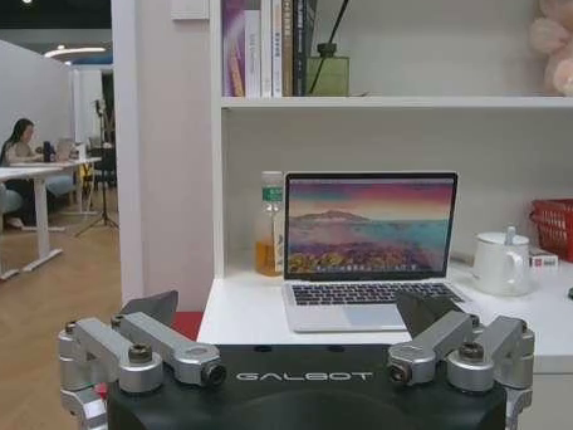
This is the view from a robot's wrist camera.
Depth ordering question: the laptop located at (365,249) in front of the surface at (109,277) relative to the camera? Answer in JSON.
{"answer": true}
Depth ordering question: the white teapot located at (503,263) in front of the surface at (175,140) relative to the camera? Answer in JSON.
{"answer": true}
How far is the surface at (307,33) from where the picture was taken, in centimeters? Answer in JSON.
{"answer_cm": 99}
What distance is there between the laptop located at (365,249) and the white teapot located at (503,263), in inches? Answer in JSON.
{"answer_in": 9}
